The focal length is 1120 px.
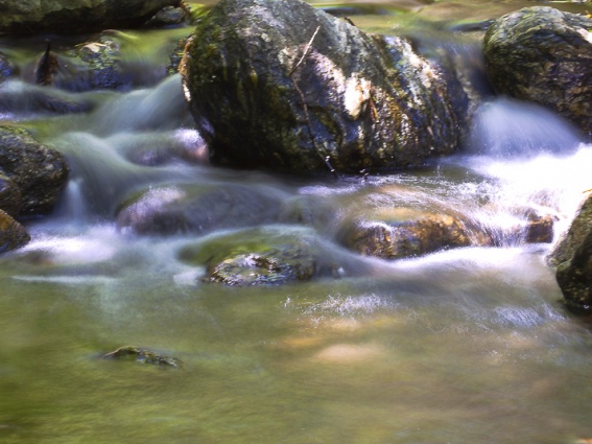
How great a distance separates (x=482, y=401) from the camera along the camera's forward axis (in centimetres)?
318

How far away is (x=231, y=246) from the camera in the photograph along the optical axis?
4.62 metres

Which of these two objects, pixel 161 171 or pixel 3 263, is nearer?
pixel 3 263

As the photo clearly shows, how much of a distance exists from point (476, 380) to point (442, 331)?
1.52 ft

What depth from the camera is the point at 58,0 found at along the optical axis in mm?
6440

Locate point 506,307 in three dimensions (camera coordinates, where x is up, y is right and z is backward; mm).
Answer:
(-308, 760, -4067)

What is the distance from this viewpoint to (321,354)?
11.6 ft

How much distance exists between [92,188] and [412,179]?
153 cm

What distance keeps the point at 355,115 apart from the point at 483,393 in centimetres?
231

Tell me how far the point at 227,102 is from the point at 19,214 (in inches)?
43.9

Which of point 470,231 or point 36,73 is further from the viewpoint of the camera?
point 36,73

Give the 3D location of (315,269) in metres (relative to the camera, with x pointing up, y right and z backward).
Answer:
(-0.18, 0.08, -4.38)

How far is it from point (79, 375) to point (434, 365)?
1088mm

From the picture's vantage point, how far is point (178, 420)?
3.04 metres

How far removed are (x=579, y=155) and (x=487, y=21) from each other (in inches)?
55.8

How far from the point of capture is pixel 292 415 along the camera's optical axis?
10.1 feet

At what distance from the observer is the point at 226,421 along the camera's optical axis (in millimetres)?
3034

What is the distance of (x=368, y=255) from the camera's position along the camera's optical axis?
15.0ft

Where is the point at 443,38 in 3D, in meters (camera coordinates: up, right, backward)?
(1.04, 0.83, -6.33)

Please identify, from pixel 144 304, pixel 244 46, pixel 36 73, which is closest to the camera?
pixel 144 304

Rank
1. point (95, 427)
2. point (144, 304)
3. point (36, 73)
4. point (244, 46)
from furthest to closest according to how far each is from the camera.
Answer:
1. point (36, 73)
2. point (244, 46)
3. point (144, 304)
4. point (95, 427)

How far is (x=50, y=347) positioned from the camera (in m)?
3.64

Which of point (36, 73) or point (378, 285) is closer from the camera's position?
point (378, 285)
